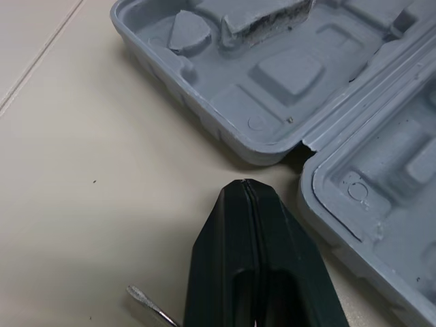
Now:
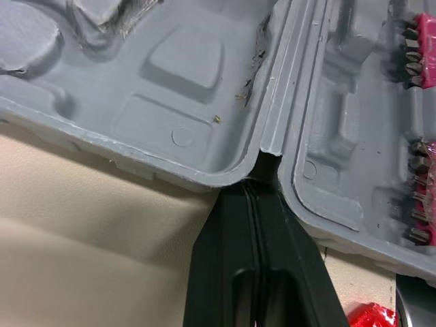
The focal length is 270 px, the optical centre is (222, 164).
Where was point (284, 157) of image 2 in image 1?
moved
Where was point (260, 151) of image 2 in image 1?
moved
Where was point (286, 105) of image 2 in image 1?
moved
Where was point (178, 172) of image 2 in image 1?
moved
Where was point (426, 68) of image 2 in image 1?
out of view
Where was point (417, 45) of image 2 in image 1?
out of view
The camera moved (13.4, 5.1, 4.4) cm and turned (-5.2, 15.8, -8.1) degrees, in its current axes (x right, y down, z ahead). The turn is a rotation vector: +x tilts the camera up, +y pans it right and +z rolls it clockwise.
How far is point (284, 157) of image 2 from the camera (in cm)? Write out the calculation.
Same point in image 1: it moved, so can't triangulate
Depth by eye ≈ 8.5 cm
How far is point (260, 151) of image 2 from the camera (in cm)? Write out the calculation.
Same point in image 1: it moved, so can't triangulate
Depth by eye ≈ 8.4 cm
